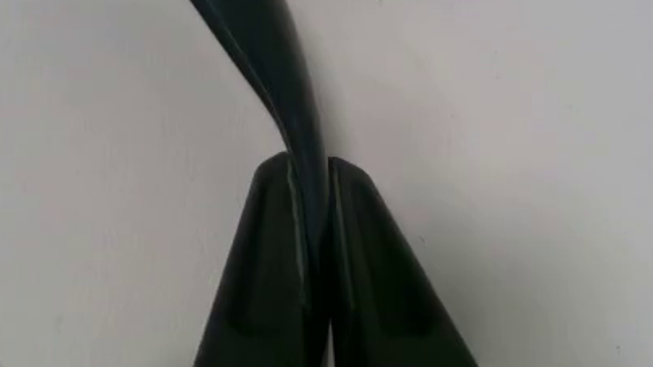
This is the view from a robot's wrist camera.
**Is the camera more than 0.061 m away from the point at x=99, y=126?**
Yes

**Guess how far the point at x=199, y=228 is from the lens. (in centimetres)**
13.4 cm, roughly.

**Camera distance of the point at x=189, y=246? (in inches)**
The camera is 5.2 in from the point at x=189, y=246.

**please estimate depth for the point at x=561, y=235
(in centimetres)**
It's roughly 15.8 cm from the lens.

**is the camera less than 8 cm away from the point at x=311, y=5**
No

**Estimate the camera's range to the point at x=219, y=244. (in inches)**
Around 5.3 in.

